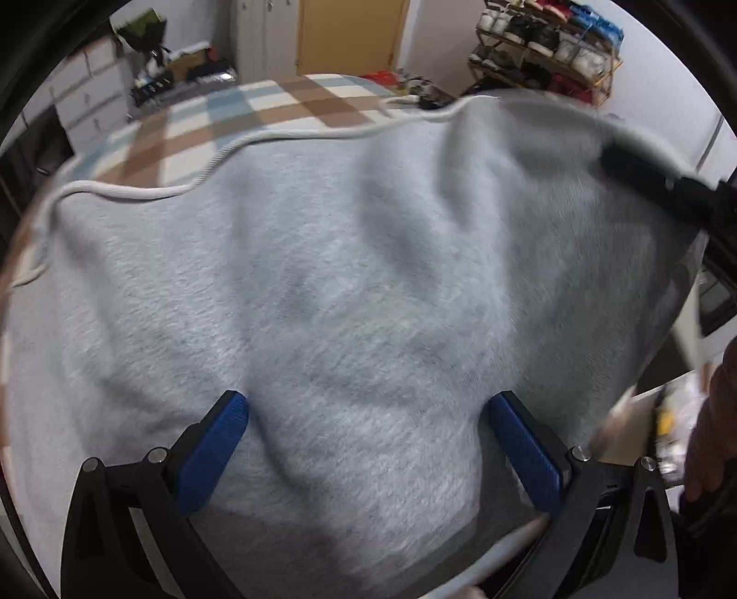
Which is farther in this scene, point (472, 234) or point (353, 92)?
point (353, 92)

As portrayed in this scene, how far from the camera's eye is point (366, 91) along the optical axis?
15.31 inches

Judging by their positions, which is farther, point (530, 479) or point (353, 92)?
point (353, 92)

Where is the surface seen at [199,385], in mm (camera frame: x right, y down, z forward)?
(-84, 36, 119)

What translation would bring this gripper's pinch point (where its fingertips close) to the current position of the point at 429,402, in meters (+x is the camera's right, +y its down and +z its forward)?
(0.025, 0.002, -0.021)

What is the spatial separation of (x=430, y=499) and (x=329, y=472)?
0.042 metres

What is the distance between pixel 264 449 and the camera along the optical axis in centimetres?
10.6

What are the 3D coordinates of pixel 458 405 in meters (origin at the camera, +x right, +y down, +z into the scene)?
(0.038, 0.039, 0.111)

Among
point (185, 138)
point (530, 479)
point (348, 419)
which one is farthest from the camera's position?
point (185, 138)

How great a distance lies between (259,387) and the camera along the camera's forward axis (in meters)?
0.116

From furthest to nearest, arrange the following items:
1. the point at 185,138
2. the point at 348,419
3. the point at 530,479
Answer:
the point at 185,138, the point at 348,419, the point at 530,479

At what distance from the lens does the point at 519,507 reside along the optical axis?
88 millimetres

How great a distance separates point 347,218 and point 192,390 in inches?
4.74

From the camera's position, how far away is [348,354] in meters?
0.113

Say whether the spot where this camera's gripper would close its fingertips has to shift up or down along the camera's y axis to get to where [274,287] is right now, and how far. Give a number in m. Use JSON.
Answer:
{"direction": "up", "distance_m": 0.047}

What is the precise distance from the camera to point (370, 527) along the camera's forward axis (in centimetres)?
8.6

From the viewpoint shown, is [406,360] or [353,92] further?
[353,92]

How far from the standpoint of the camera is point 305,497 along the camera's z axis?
94mm

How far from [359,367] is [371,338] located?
1.3cm

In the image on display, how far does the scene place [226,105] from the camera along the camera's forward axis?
1.102 ft

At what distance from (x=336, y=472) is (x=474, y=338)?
3.20 inches

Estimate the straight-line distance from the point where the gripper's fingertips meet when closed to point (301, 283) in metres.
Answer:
0.058

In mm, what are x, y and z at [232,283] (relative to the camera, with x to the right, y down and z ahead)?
(-74, -16, 141)

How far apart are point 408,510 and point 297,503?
45mm

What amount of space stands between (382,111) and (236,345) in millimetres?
395

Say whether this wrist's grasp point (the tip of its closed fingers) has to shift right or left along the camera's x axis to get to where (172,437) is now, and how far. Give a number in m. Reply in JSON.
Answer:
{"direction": "left", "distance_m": 0.097}

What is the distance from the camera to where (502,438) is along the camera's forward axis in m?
0.097
